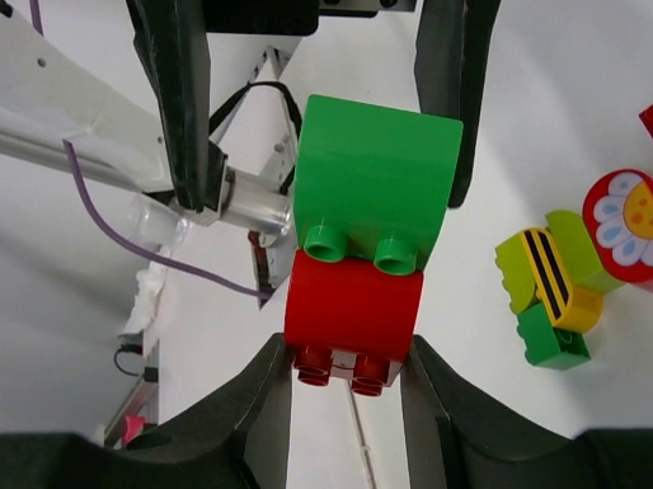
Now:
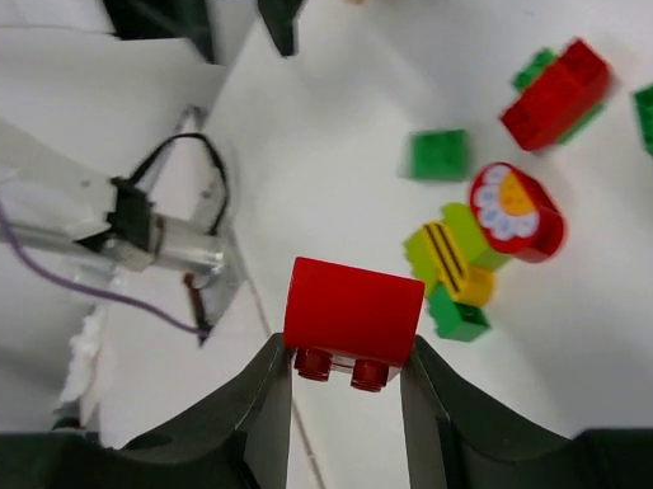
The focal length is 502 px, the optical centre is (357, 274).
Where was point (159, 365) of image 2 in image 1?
[218, 316]
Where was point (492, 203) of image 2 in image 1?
[614, 218]
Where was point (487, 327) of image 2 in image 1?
[587, 358]
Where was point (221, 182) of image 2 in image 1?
[295, 137]
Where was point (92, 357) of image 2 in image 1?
[155, 294]
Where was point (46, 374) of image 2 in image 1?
[114, 301]
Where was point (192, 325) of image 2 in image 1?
[253, 288]
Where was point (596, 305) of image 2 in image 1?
out of view
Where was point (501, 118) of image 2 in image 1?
[640, 115]
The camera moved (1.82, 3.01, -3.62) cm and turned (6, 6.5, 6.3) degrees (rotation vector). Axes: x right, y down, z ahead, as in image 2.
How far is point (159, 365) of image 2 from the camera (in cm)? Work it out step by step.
Same point in image 1: (218, 316)
Lens distortion: small
Corrected for the turn = (218, 316) rotated by (-6, -6.5, -6.3) degrees = (160, 391)
Shift in y = 391 - 365 = 26 px
Pixels from centre = 391 - 274 = 117 px
Depth = (focal length * move down - pixels from centre * move ahead) / shift = (502 * 3.01 - 117 * (-3.62)) / 26 = (1511.02 - (-423.54)) / 26 = 1934.56 / 26 = 74.4 cm
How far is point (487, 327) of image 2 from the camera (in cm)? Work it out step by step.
Same point in image 1: (587, 358)
Lens distortion: small
Corrected for the turn = (587, 358) rotated by (-6, -6.5, -6.3) degrees = (535, 386)
Shift in y = 386 - 327 = 59 px
Pixels from centre = 386 - 274 = 112 px
Depth = (focal length * move down - pixels from centre * move ahead) / shift = (502 * 3.01 - 112 * (-3.62)) / 59 = (1511.02 - (-405.44)) / 59 = 1916.46 / 59 = 32.5 cm
